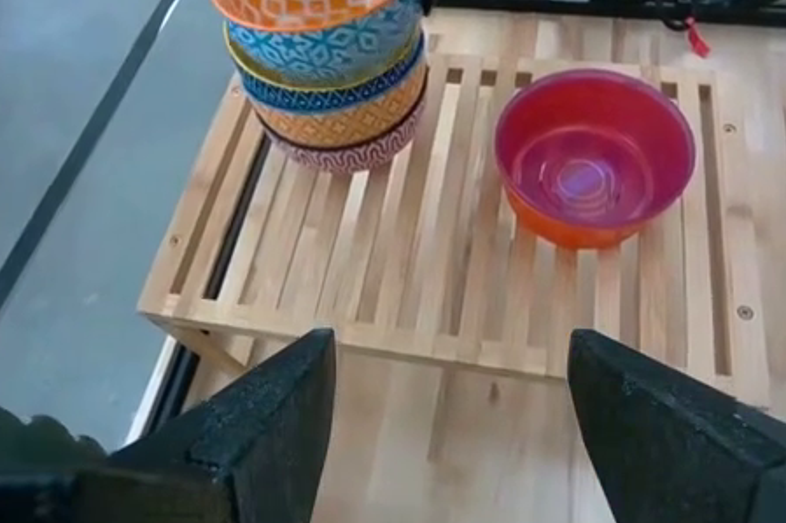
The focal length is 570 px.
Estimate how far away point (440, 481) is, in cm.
46.8
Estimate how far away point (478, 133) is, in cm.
42.3
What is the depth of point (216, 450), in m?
0.062
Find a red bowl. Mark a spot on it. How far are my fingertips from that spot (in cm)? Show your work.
Where the fingertips would meet: at (454, 353), depth ~ 11.0 cm
Red bowl: at (594, 135), depth ~ 38.7 cm
Ahead = object depth - fingertip depth = 38.7 - 11.0 = 27.7 cm
Right of the fingertips ~ 12.1 cm
Down from the fingertips ~ -10.0 cm
Straight-line distance = sqrt(ahead**2 + right**2 + down**2) = sqrt(27.7**2 + 12.1**2 + (-10.0)**2) = 31.8 cm
